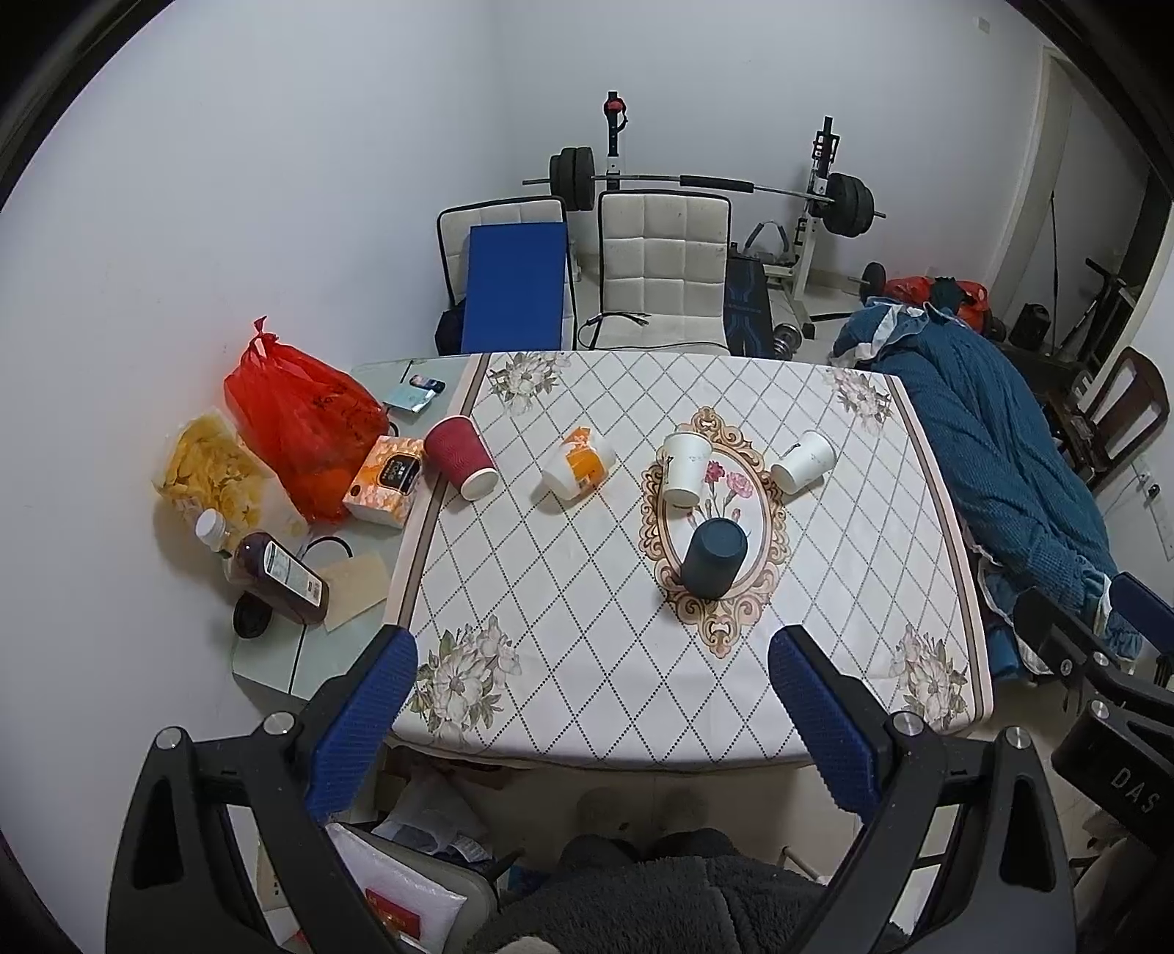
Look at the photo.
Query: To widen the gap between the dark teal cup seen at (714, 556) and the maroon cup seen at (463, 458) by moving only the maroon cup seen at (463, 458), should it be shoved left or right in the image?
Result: left
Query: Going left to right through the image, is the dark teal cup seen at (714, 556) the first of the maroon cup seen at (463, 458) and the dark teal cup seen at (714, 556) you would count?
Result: no
